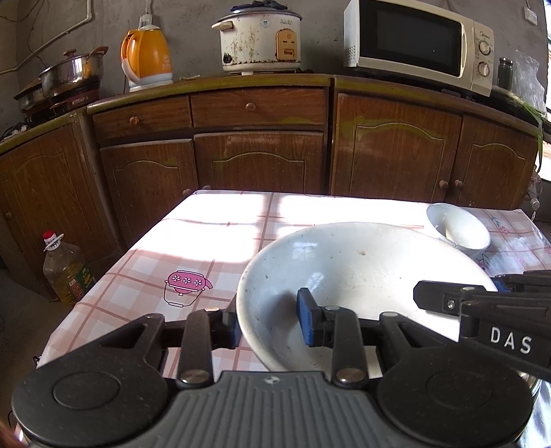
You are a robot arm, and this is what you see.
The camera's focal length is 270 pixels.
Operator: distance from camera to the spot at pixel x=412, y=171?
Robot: 67 cm
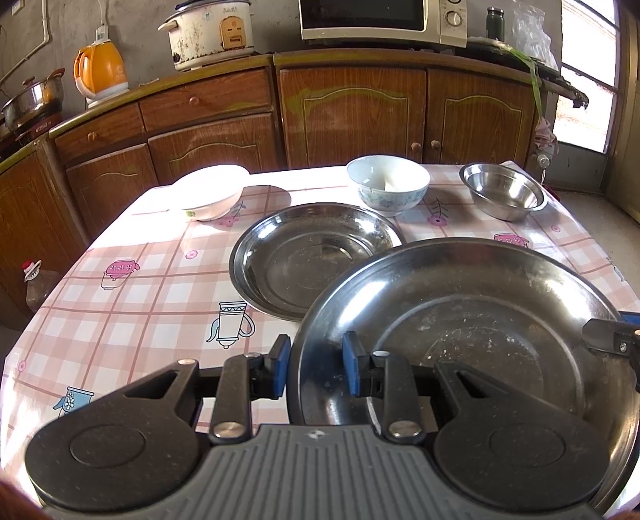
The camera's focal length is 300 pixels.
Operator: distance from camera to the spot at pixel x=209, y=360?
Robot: 28 cm
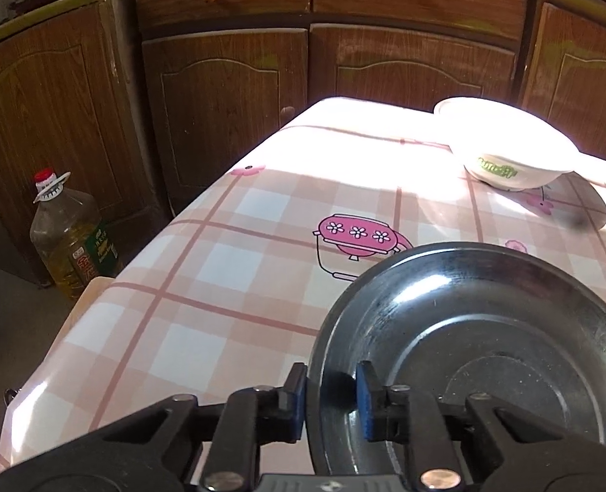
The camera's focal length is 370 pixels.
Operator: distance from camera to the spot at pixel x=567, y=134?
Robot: 54 cm
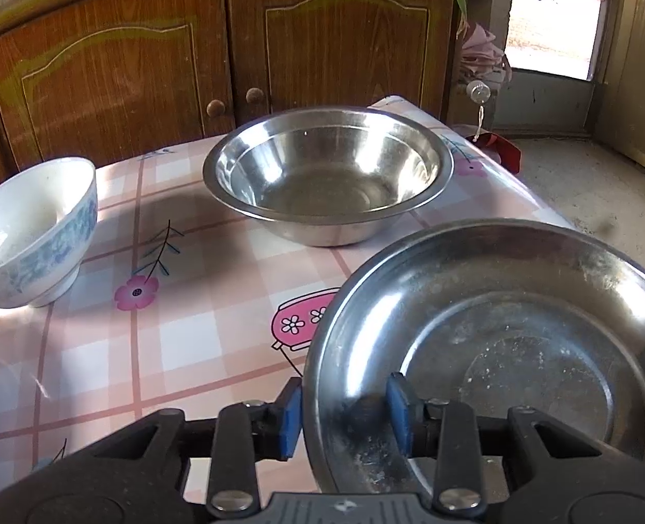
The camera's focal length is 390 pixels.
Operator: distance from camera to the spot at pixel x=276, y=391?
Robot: 17 cm
